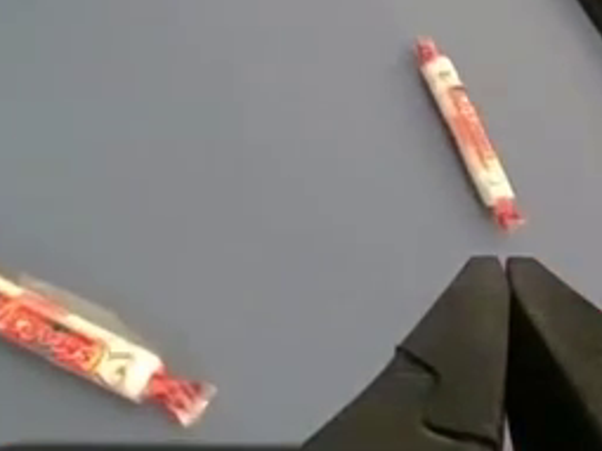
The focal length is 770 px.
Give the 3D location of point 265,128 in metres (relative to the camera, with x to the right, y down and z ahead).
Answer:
(-0.011, -0.034, 0.268)

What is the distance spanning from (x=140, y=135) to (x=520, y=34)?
19.4 cm

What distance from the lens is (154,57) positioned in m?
0.261

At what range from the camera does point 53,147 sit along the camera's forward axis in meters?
0.235

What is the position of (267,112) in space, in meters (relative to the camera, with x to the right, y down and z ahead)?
(-0.011, -0.040, 0.271)

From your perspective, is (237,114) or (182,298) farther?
(237,114)

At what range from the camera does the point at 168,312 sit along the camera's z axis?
0.753 ft

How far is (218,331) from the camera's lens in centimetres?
23.3

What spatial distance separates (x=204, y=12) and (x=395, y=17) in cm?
8.5

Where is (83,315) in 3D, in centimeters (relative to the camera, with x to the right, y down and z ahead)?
(-5.6, 2.3, 21.7)

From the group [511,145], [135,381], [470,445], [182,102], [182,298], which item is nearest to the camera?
[470,445]

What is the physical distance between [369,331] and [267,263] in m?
0.040

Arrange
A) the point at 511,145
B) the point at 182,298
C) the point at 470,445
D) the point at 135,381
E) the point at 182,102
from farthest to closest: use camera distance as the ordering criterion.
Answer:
1. the point at 511,145
2. the point at 182,102
3. the point at 182,298
4. the point at 135,381
5. the point at 470,445

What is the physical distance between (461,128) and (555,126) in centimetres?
6.6

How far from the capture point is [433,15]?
0.327 m

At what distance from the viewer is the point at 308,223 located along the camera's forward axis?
0.259 metres

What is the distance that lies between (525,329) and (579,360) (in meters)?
0.011

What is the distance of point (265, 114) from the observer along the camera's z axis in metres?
0.270

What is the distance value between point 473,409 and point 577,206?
275mm

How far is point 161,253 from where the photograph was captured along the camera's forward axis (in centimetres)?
23.5

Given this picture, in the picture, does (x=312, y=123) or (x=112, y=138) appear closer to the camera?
(x=112, y=138)

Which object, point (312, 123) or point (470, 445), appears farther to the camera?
point (312, 123)

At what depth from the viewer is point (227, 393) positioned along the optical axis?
0.227 m
